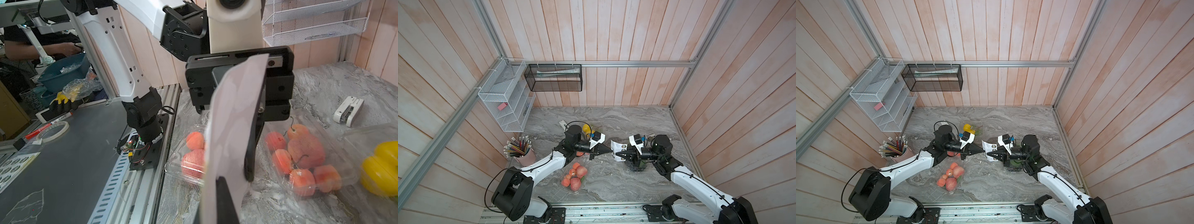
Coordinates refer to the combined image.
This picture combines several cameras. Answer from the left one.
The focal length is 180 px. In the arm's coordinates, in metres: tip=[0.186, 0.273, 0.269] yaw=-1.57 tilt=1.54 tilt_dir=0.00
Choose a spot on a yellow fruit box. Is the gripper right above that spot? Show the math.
Yellow fruit box: pixel (389, 169)
Spot straight below the gripper: (217, 188)
Gap right in the image: about 0.254 m
Gap up in the image: about 0.136 m
Image right, in the arm's axes = (cos(yaw), sin(yaw)) = (cos(-1.57), sin(-1.57)) = (0.001, -1.000)
Image up, in the arm's axes = (-sin(yaw), cos(yaw)) = (1.000, 0.001)
Move = gap right * image right + gap up * image up = 0.254 * (0.001, -1.000) + 0.136 * (1.000, 0.001) = (0.136, -0.254) m
New position = tip + move = (0.186, 0.273) + (0.136, -0.254) = (0.322, 0.019) m
Length of the move = sqrt(0.136^2 + (-0.254)^2) = 0.288 m
Lined up (within 0.02 m)? 0.288 >= 0.02, so no
